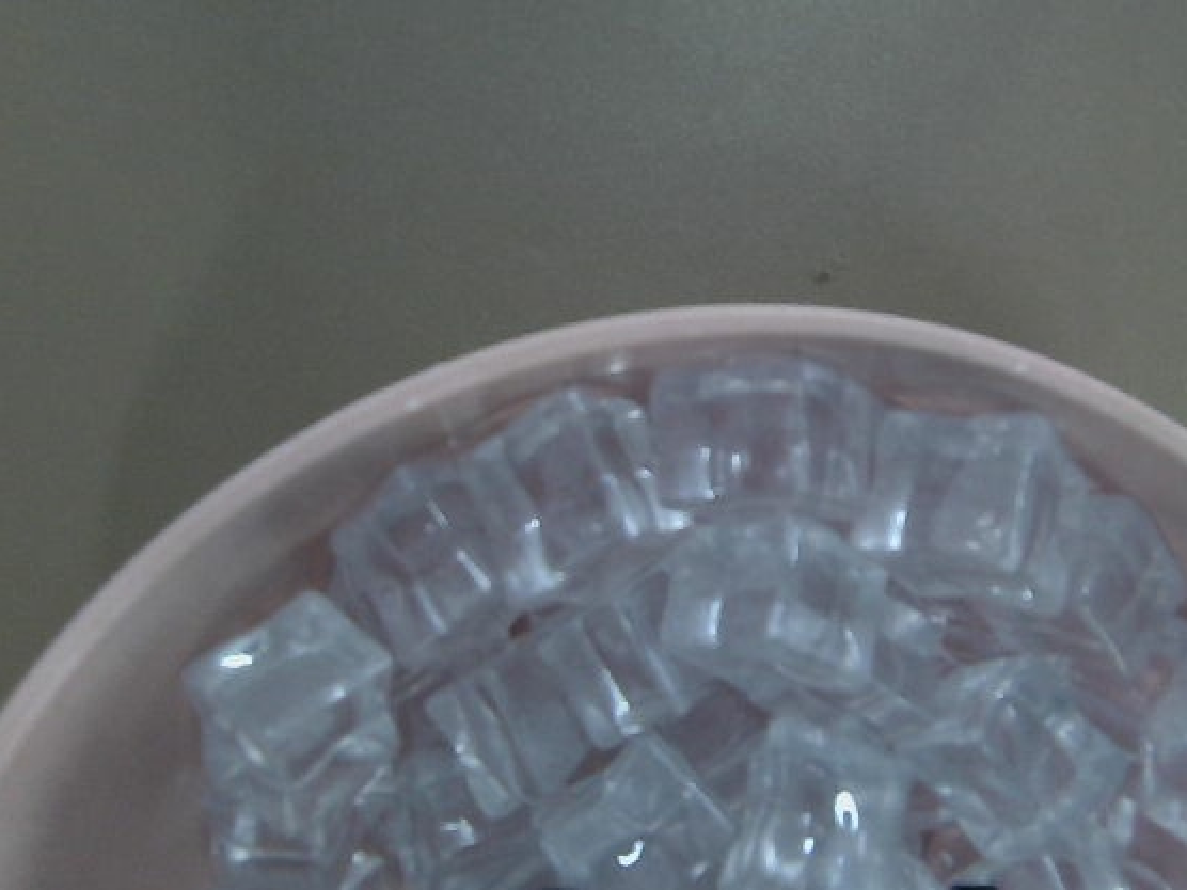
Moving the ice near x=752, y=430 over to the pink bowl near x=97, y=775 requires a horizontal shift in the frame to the left.
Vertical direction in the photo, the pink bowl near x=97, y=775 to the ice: up.
